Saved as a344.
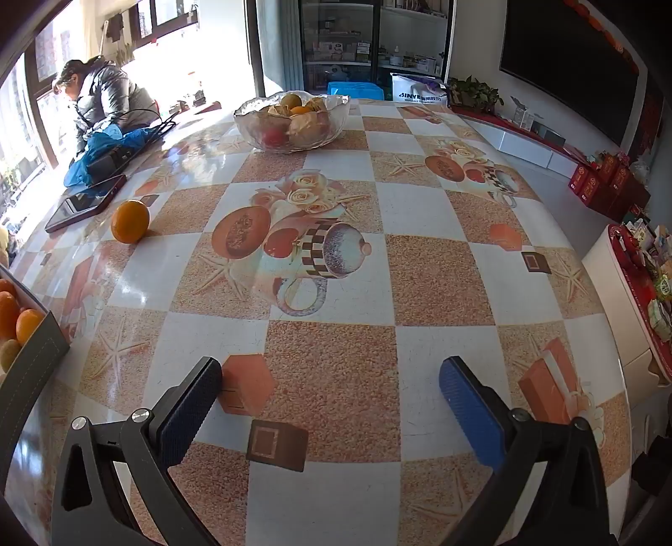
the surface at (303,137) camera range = 21.3 cm
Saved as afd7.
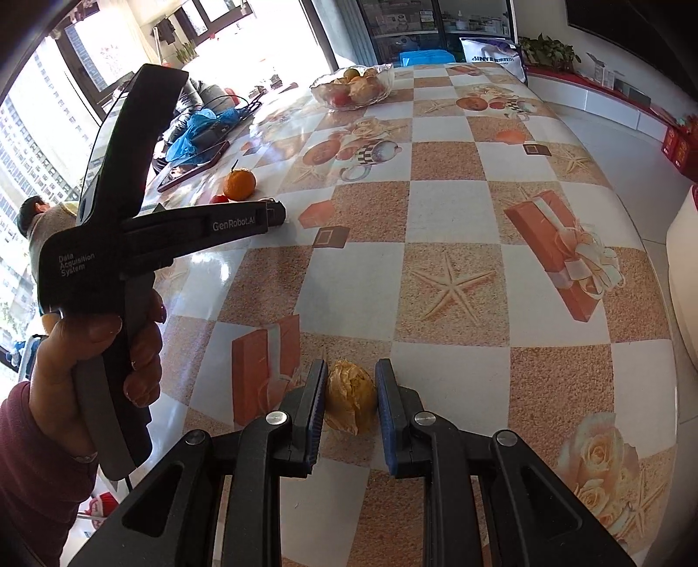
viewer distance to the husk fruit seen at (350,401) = 9.8 cm
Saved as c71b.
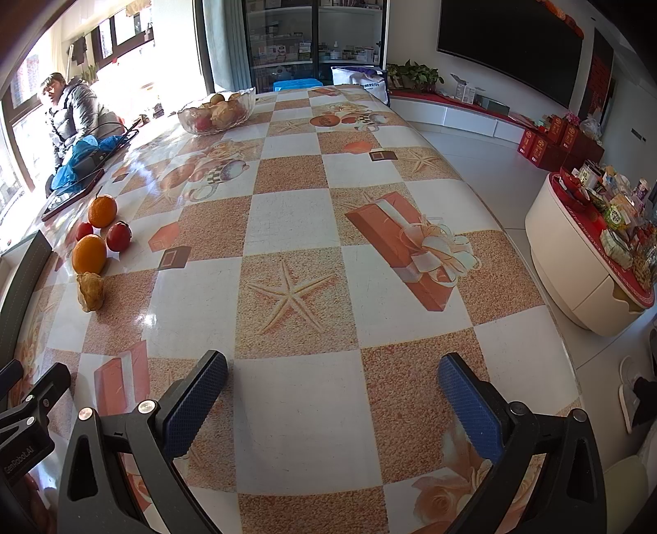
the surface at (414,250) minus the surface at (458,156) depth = -124.7 cm
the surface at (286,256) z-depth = 15.1 cm
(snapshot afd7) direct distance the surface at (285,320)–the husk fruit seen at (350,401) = 8.0 cm
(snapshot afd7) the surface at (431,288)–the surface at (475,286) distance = 2.5 cm
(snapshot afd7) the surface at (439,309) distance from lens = 13.9 cm
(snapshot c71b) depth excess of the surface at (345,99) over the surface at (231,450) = 27.1 cm
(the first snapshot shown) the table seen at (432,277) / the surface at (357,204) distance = 7.8 cm
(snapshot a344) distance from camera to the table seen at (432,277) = 14.3 cm
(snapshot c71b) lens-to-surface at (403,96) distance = 141.4 cm
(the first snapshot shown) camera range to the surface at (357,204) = 18.3 cm
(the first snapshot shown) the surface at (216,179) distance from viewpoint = 21.2 cm
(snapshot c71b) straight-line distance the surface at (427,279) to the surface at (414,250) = 2.3 cm
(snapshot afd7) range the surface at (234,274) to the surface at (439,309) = 15.3 cm
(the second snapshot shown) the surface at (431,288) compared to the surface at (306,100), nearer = the surface at (431,288)
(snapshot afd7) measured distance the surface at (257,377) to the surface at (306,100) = 47.8 cm
